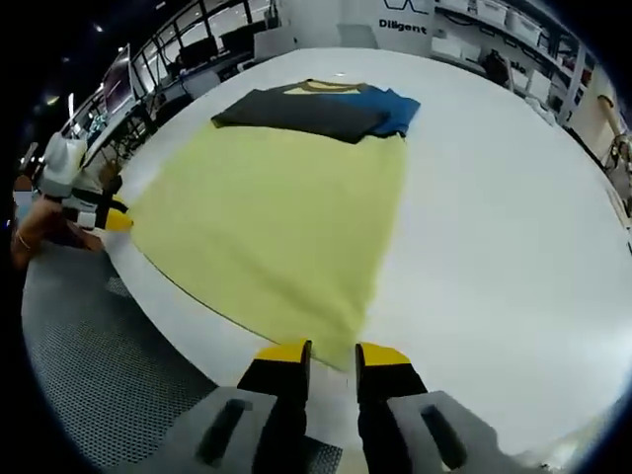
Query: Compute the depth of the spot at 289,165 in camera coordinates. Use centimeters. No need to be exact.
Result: ~21 cm
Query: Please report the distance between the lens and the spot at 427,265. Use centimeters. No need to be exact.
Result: ~15 cm
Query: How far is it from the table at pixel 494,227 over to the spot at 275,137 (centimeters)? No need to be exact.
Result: ~28 cm
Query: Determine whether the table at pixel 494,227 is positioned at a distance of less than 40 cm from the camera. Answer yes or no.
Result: Yes
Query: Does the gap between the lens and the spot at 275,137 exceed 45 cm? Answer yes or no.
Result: No
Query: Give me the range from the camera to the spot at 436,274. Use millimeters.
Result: ~142 mm
